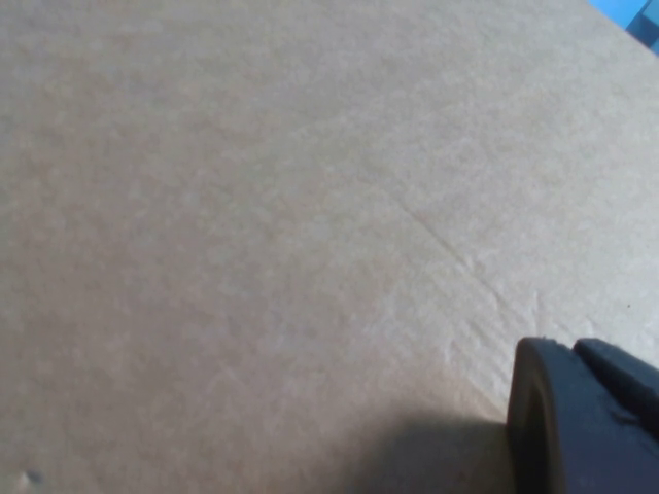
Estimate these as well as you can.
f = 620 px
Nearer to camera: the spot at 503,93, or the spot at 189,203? spot at 189,203
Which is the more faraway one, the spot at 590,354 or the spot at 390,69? spot at 390,69
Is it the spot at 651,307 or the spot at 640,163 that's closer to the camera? spot at 651,307
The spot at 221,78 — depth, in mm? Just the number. 151
